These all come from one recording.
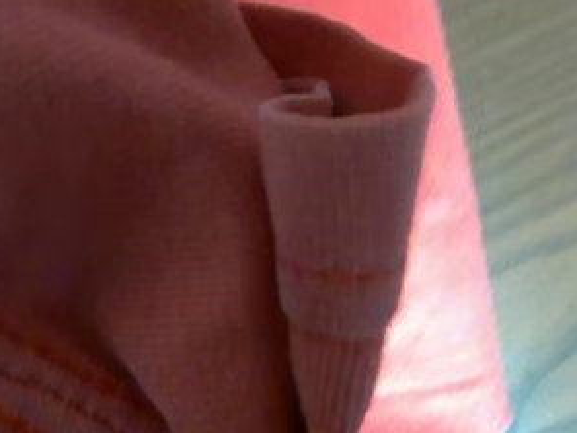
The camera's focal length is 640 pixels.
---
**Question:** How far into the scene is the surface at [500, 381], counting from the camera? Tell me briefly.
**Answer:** Approximately 18.9 centimeters.

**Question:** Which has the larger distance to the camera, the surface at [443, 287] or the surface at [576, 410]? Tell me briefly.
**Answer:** Farther: the surface at [576, 410]

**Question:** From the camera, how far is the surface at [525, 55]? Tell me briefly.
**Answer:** Depth: 15.9 centimeters.

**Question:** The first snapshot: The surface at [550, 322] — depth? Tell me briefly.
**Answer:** I'd estimate 18.9 centimeters.

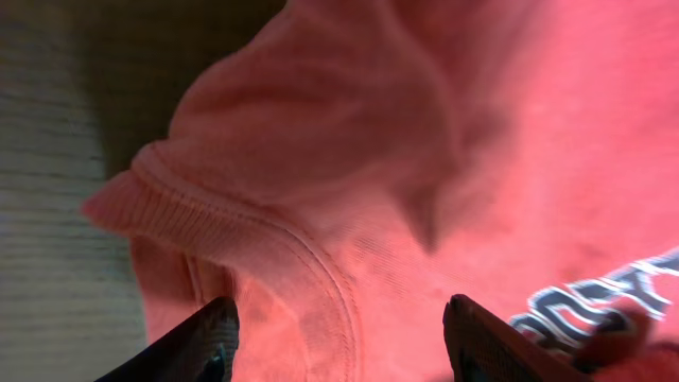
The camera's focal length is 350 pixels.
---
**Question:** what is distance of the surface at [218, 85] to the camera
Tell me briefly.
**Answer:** It's about 7.5 centimeters away.

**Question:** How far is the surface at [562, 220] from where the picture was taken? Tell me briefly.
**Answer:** It's 11.8 centimeters away.

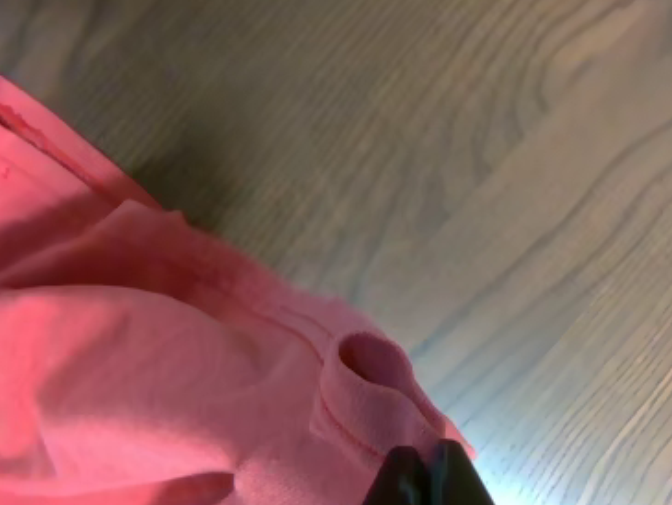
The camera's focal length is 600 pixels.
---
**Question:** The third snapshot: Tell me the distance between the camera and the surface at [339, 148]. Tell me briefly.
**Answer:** The camera is 31.7 centimeters from the surface at [339, 148].

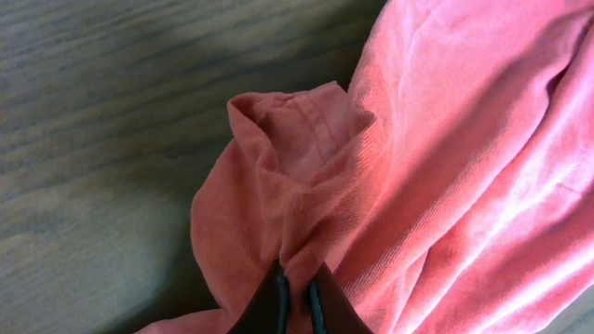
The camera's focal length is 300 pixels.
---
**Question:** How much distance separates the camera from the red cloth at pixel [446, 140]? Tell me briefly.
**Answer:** The red cloth at pixel [446, 140] sits about 19.0 centimeters away.

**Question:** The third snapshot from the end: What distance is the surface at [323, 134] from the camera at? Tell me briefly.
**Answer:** Maybe 8.5 centimeters.

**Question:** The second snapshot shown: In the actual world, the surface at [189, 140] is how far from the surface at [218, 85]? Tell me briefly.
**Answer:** That's roughly 1.4 centimeters.

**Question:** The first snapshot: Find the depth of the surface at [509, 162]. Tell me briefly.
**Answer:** 16.8 centimeters or so.

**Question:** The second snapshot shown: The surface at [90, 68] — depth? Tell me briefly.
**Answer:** About 7.2 centimeters from the camera.

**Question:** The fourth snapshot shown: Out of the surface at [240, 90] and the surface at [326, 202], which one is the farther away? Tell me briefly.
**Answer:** The surface at [240, 90], by depth.

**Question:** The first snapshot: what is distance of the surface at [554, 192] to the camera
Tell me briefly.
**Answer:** The depth is 17.4 centimeters.

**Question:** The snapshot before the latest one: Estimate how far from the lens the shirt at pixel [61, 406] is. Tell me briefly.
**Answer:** It's about 26.6 centimeters away.

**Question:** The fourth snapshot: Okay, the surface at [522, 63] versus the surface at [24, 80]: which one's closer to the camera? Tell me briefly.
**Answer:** The closer one is the surface at [24, 80].

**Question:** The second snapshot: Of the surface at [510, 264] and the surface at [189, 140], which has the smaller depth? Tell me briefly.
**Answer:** the surface at [189, 140]

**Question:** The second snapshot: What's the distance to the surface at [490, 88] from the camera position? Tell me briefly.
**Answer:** That's 9.3 centimeters.

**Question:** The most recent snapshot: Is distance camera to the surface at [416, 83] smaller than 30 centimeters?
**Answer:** yes

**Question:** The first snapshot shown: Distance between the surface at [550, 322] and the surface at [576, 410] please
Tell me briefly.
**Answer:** Close to 3.6 centimeters.

